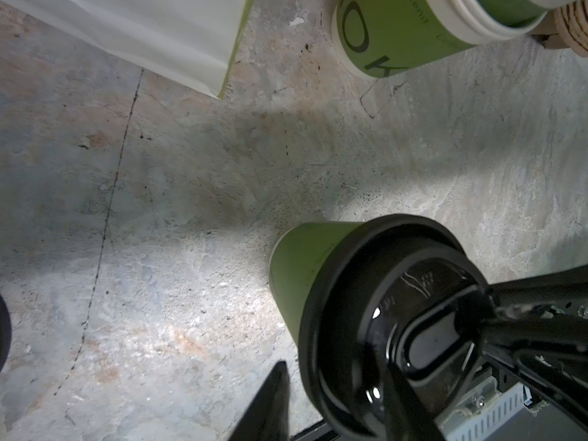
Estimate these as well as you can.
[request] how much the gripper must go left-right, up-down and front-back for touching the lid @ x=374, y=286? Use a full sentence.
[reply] My fingers reach the lid @ x=374, y=286 once I move 0.5 inches to the right, 0.9 inches up and 0.5 inches forward.
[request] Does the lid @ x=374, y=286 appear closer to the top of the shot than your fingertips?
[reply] Yes.
